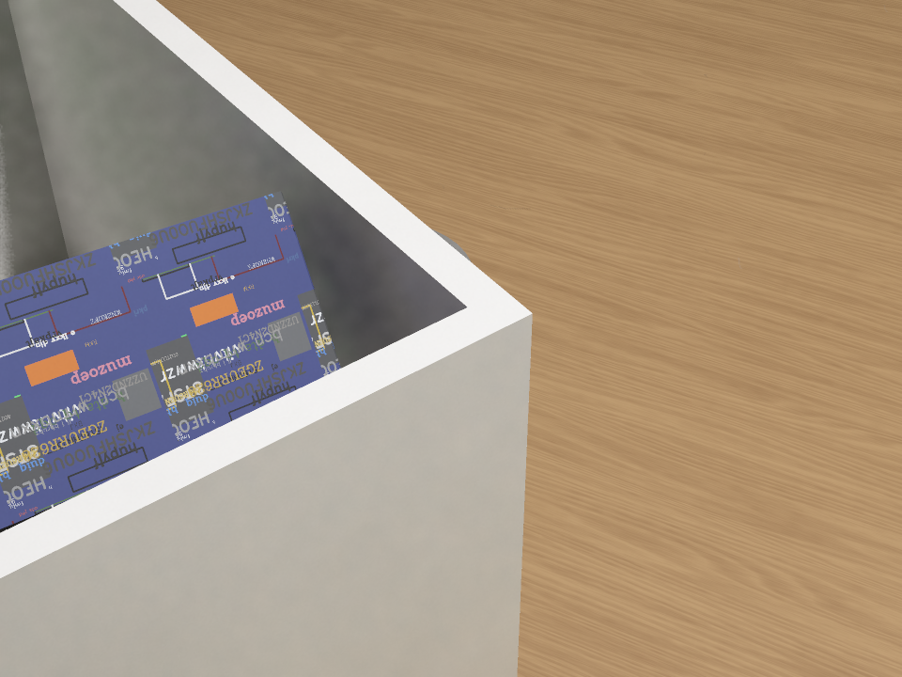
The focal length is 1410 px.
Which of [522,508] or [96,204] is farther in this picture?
[96,204]

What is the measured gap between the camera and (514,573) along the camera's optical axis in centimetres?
49.5

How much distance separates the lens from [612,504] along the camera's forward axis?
656 mm

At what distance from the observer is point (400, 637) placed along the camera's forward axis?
1.551ft

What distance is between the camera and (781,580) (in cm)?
62.2

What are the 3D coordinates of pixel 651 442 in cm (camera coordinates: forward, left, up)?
(68.6, -9.8, -5.0)

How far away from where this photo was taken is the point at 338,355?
1.705 feet

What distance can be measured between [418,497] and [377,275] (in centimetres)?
7.7

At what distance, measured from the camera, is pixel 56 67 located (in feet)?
2.175

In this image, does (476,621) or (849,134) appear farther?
(849,134)

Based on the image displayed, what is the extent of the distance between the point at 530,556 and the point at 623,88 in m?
0.402

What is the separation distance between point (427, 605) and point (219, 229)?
14.4 cm

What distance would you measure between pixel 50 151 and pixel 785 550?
1.373ft

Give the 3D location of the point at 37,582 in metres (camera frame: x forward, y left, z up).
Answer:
(0.354, 0.104, -0.061)

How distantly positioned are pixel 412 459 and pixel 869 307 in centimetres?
41.7

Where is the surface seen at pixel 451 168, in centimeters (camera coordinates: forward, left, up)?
(86.0, 0.0, 10.3)

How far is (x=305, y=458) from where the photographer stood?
391 mm

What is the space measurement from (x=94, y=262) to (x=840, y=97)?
2.091 feet

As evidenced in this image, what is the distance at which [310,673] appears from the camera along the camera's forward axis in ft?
1.481

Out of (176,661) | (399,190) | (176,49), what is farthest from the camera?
(399,190)

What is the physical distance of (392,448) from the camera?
41.3 cm

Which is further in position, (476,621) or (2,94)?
(2,94)

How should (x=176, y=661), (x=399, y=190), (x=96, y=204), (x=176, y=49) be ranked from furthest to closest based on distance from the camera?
(x=399, y=190) > (x=96, y=204) > (x=176, y=49) > (x=176, y=661)
